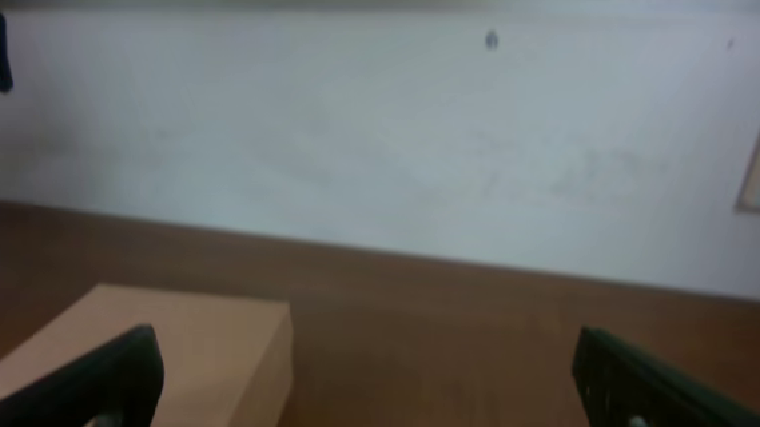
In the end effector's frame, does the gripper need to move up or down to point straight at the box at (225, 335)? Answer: down
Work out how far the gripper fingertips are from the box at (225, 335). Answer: 30.6 cm
